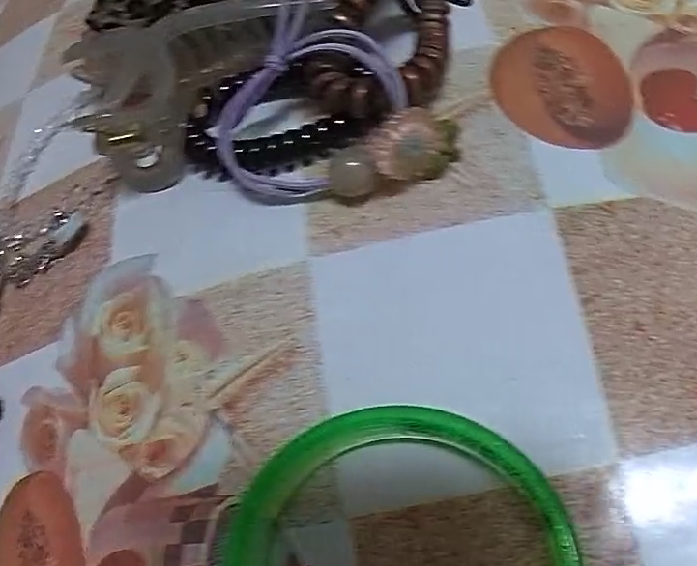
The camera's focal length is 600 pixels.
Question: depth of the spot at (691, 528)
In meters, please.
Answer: Its depth is about 0.106 meters.

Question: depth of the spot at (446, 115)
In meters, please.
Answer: Its depth is about 0.169 meters.

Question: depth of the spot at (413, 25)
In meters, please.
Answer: Its depth is about 0.184 meters.

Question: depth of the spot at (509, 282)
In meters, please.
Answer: Its depth is about 0.142 meters.

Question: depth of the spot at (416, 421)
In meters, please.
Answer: Its depth is about 0.129 meters.

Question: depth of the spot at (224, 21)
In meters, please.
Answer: Its depth is about 0.164 meters.

